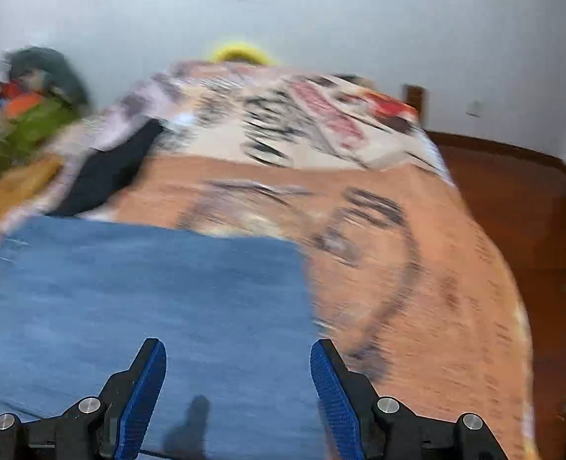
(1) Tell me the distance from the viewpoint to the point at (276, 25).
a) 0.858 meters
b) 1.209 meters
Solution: b
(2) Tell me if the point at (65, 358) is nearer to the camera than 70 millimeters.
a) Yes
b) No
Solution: b
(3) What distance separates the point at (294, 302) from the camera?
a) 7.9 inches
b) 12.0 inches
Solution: a
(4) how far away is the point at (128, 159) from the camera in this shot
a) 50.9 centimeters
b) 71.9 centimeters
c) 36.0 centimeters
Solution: c
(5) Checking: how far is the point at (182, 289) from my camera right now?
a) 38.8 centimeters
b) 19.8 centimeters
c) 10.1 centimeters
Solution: b
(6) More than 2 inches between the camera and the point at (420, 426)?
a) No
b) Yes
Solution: b
